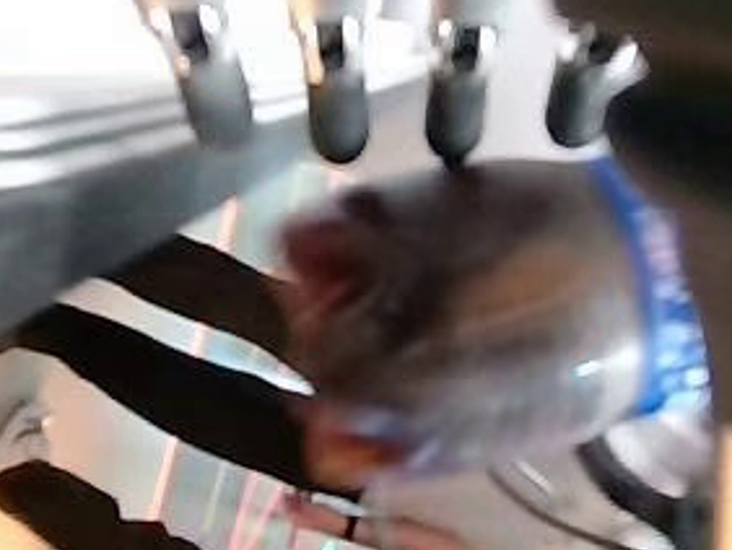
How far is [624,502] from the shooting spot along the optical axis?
221mm

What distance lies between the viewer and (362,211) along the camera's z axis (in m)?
0.156

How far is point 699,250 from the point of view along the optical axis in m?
0.065

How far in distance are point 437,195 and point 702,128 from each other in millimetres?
97

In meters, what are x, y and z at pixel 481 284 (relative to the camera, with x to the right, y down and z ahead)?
(0.021, 0.002, 0.144)

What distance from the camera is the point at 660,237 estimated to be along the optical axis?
0.492ft

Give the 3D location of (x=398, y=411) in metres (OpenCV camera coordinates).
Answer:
(0.006, 0.024, 0.139)

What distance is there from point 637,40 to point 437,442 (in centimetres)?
9.2

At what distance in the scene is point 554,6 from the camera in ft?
0.224

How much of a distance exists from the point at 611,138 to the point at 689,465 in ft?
0.538

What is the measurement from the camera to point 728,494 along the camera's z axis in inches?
3.19

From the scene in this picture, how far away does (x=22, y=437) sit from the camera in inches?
55.34

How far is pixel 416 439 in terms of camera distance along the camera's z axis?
0.140 metres

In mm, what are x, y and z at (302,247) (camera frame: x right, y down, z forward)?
(-12, -5, 156)

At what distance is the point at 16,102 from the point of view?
0.445 feet
